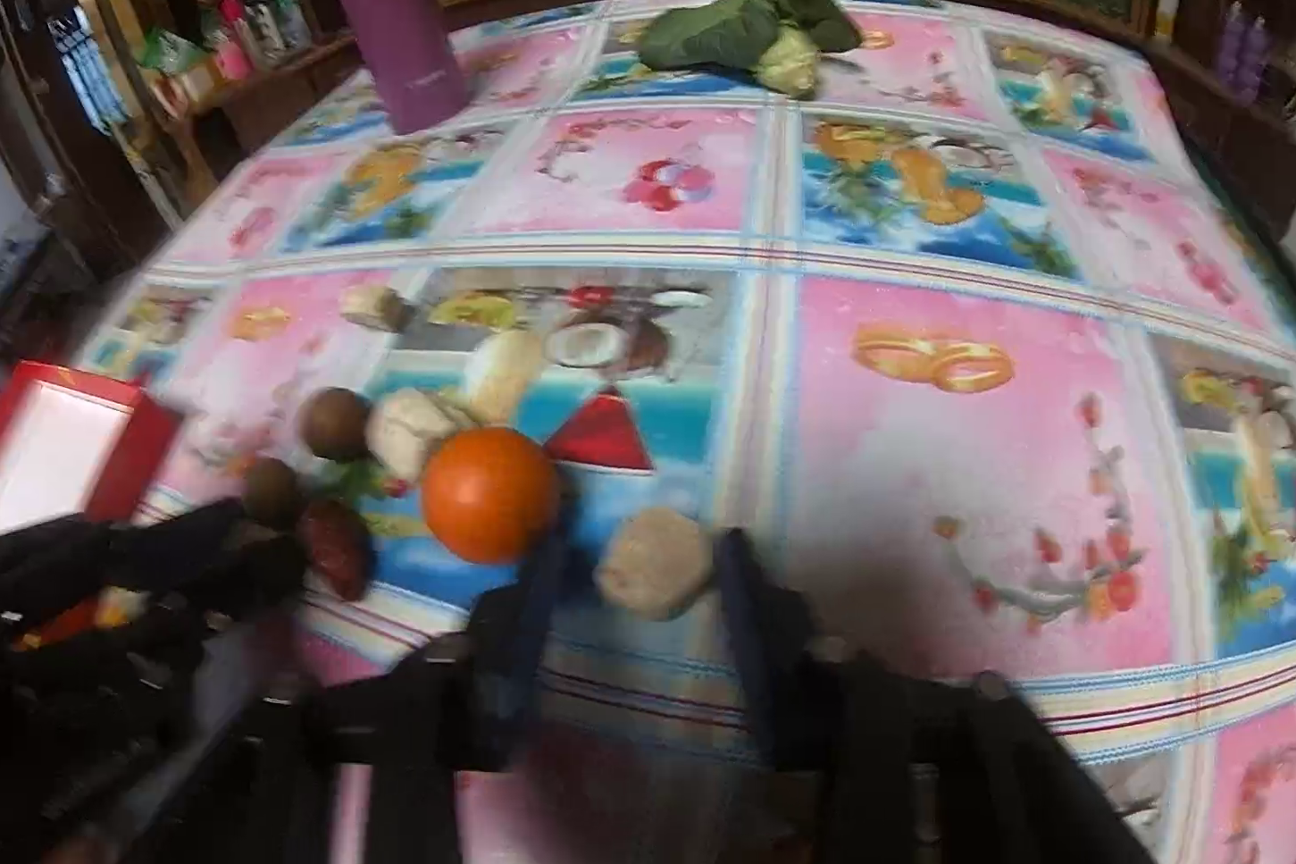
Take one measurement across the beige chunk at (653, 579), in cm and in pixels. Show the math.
Actual span: about 2.5 cm
Edges: (639, 616), (681, 512)
Span in pixels = sqrt((681 - 639)^2 + (616 - 512)^2) = 112 px
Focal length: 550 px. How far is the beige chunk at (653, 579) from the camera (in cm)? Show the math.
Distance = focal length * actual span / span in pixels = 550 * 2.5 / 112 = 12.3 cm
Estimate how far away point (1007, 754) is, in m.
0.05
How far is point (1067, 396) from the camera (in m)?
0.14
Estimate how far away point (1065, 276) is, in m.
0.17
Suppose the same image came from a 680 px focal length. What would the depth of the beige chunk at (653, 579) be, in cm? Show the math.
Distance = focal length * actual span / span in pixels = 680 * 2.5 / 112 = 15.2 cm
